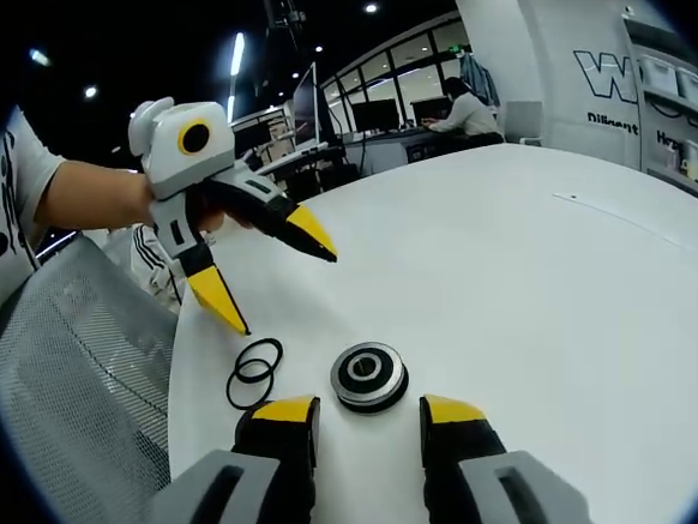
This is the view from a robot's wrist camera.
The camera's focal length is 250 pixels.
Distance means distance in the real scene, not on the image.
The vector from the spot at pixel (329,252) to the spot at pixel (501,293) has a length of 13.7 centimetres.
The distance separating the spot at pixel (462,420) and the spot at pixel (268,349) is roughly 16.1 centimetres.
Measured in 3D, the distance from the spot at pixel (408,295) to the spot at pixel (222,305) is 14.1 centimetres.
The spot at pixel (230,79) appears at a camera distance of 283.6 centimetres.
